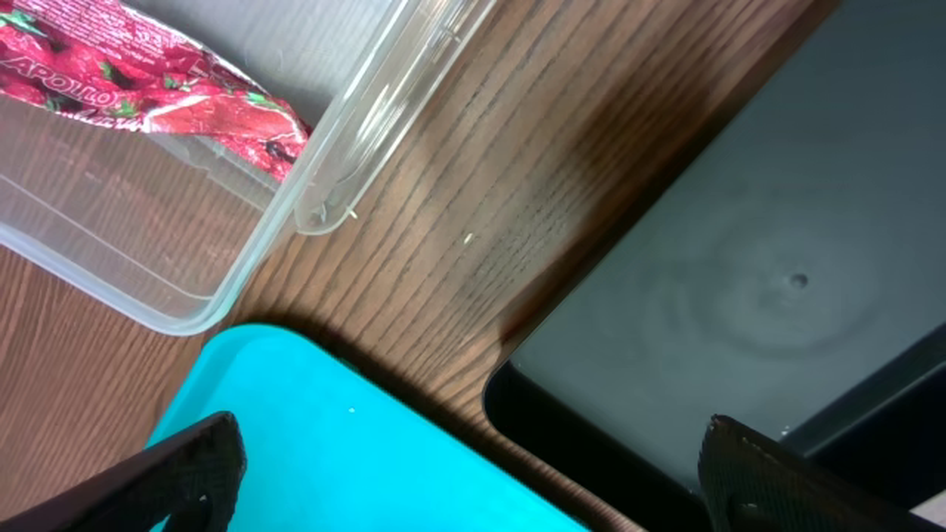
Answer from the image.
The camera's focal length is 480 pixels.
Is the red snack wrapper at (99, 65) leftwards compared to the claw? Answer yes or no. yes
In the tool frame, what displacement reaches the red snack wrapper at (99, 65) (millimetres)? left by 148mm; up by 64mm; forward by 133mm
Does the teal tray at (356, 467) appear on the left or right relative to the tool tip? left
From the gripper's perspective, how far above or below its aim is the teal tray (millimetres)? down by 173mm
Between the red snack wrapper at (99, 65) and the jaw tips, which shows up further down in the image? the jaw tips
